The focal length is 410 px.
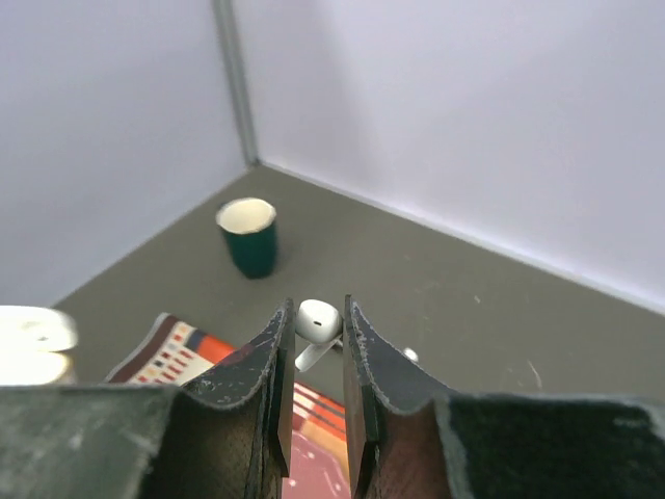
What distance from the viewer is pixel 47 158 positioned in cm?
60.5

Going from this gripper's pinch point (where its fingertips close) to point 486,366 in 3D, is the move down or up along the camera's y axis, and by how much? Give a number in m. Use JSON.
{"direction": "down", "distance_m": 0.132}

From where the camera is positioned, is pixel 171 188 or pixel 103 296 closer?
pixel 103 296

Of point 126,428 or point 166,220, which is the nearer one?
point 126,428

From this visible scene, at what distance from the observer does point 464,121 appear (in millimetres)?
635

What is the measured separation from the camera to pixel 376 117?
0.72 meters

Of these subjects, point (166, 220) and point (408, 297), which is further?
point (166, 220)

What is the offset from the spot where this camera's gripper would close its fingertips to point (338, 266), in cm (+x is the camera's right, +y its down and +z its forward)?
(1.4, 0.3, 54.2)

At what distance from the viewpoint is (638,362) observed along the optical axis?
1.775ft

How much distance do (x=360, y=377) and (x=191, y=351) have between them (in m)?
0.54

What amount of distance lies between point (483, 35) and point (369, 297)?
1.329ft

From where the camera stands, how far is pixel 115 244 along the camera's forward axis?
0.75 m

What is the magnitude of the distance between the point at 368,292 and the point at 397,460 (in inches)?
23.60

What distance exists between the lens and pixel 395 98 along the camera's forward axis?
68.1 centimetres

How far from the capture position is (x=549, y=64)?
1.725 ft

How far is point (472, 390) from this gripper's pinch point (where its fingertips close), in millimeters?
442

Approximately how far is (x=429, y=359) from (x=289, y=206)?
41.8 cm

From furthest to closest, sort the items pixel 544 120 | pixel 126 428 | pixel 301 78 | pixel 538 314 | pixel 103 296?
pixel 301 78 > pixel 103 296 > pixel 538 314 > pixel 544 120 > pixel 126 428

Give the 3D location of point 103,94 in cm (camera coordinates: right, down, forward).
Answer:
(-36.3, -25.2, 63.9)

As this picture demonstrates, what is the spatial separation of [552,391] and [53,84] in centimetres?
80.2

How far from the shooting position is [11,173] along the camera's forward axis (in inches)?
22.66

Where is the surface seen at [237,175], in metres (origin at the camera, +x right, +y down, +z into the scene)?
(-0.222, -0.182, 0.952)

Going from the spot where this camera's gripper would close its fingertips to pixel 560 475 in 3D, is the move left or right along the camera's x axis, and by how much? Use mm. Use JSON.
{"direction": "right", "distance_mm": 21}

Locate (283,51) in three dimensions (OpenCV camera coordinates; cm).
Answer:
(-9.2, -37.6, 75.6)

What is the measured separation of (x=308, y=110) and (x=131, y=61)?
31.8 cm

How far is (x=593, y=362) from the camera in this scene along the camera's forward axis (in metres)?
0.54

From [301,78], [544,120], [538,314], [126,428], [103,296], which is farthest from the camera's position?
[301,78]
